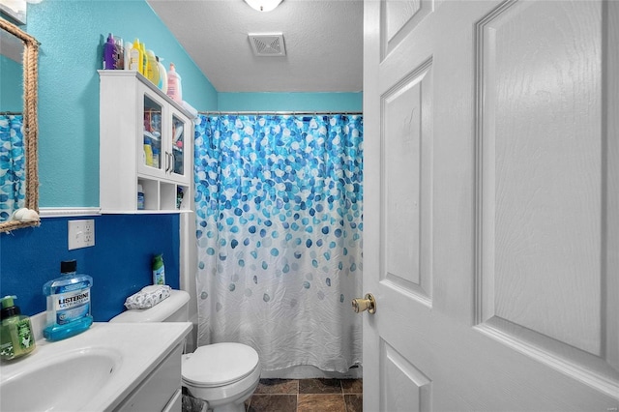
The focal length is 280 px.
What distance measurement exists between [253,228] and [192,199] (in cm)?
52

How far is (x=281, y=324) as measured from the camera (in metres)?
2.05

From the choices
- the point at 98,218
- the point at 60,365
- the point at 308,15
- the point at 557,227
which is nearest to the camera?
the point at 557,227

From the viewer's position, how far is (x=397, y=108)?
29.9 inches

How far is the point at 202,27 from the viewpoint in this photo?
6.07 ft

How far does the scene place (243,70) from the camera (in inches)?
95.3

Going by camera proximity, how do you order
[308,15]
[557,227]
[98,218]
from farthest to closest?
[308,15] > [98,218] > [557,227]

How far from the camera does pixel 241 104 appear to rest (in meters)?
2.89

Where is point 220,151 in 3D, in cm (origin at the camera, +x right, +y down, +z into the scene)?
(-64, -39, 199)

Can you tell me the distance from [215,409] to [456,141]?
1715 mm

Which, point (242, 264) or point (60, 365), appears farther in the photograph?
point (242, 264)

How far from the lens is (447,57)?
58 cm

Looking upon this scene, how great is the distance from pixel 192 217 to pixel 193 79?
44.3 inches

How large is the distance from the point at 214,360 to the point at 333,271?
936mm

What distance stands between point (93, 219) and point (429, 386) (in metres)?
1.38

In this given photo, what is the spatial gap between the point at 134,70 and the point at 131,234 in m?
0.79

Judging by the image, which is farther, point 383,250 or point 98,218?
point 98,218

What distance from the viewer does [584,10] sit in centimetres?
36

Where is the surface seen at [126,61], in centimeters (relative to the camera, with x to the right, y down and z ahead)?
(-81, -64, 123)

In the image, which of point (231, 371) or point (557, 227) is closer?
point (557, 227)

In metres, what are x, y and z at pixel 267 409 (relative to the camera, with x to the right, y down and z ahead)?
(-0.27, 1.32, 1.80)

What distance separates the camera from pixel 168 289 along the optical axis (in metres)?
1.53

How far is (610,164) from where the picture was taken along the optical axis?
344 mm
